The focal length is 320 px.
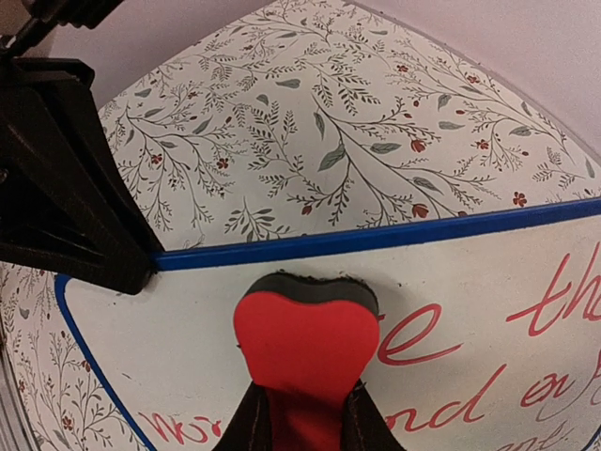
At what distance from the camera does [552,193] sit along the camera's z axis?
10.22 inches

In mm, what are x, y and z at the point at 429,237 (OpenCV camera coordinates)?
(36, 4, 87)

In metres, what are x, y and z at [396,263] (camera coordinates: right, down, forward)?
(0.027, 0.011, 0.090)

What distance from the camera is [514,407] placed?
110 mm

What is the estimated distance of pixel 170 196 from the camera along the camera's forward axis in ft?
1.042

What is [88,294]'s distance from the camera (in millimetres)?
104

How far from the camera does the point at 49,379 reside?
24.3cm

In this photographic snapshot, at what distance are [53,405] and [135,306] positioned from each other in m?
0.288

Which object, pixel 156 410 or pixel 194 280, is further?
pixel 156 410

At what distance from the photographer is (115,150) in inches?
14.37

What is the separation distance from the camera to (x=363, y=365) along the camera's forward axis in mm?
76

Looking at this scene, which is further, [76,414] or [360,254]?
[76,414]

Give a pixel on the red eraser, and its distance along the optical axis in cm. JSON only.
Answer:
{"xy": [305, 340], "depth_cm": 7.8}

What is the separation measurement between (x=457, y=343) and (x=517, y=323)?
0.96 inches

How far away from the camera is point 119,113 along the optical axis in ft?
1.314

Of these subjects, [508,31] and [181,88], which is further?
[181,88]

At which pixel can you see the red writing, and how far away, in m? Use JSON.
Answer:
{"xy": [471, 407], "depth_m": 0.110}

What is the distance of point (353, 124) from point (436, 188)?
11.0cm

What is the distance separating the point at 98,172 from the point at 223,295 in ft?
0.195
